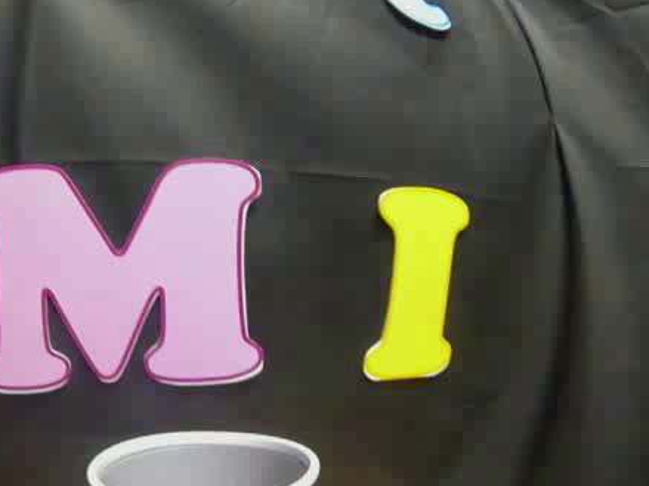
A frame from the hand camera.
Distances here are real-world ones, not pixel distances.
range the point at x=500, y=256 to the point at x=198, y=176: 19.2 in
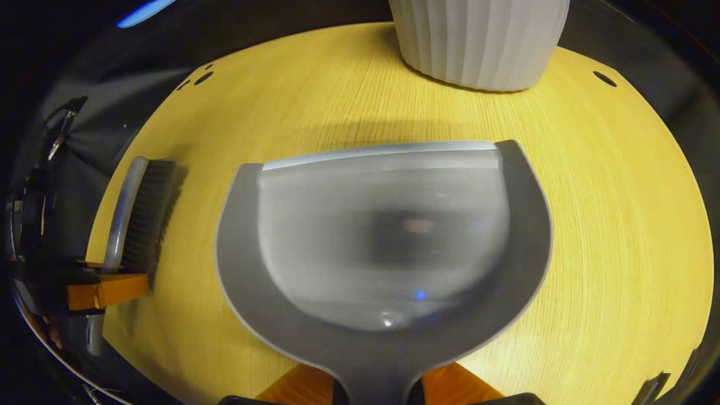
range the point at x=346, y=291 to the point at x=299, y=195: 3.3 in
